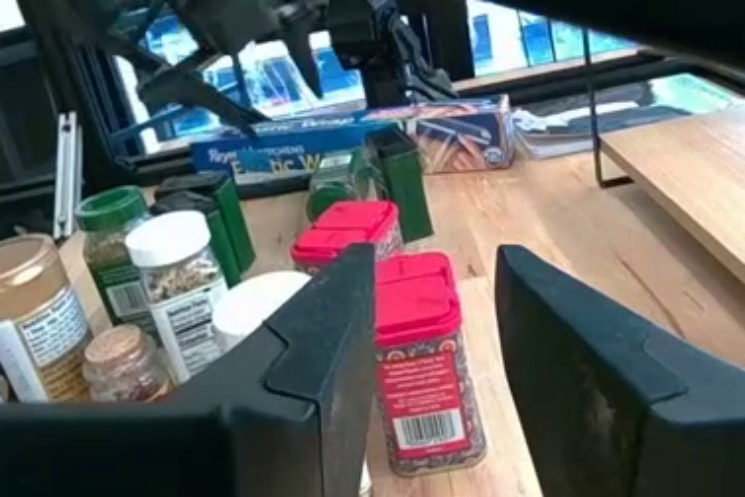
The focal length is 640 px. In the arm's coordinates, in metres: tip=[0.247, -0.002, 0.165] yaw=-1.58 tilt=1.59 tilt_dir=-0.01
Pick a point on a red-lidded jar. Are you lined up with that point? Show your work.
Red-lidded jar: pixel (434, 432)
Going straight down, the gripper lands: below the image
Error right in the image ≈ -0.014 m
Error up in the image ≈ 0.133 m
Image right, in the arm's axes = (cos(yaw), sin(yaw)) = (cos(-1.58), sin(-1.58)) = (-0.009, -1.000)
Image up, in the arm's axes = (-sin(yaw), cos(yaw)) = (1.000, -0.009)
Move = error right * image right + error up * image up = -0.014 * (-0.009, -1.000) + 0.133 * (1.000, -0.009) = (0.133, 0.013) m
New position = tip + move = (0.247, -0.002) + (0.133, 0.013) = (0.380, 0.011) m
Length of the move = sqrt(0.133^2 + 0.013^2) = 0.134 m
Lined up (within 0.02 m)? 0.134 >= 0.02, so no
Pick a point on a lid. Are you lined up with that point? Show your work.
Lid: pixel (166, 239)
Going straight down, the gripper lands: below the image
Error right in the image ≈ -0.141 m
Error up in the image ≈ 0.213 m
Image right, in the arm's axes = (cos(yaw), sin(yaw)) = (cos(-1.58), sin(-1.58)) = (-0.009, -1.000)
Image up, in the arm's axes = (-sin(yaw), cos(yaw)) = (1.000, -0.009)
Move = error right * image right + error up * image up = -0.141 * (-0.009, -1.000) + 0.213 * (1.000, -0.009) = (0.214, 0.139) m
New position = tip + move = (0.247, -0.002) + (0.214, 0.139) = (0.461, 0.137) m
Length of the move = sqrt(0.214^2 + 0.139^2) = 0.255 m
Lined up (within 0.02 m)? 0.255 >= 0.02, so no
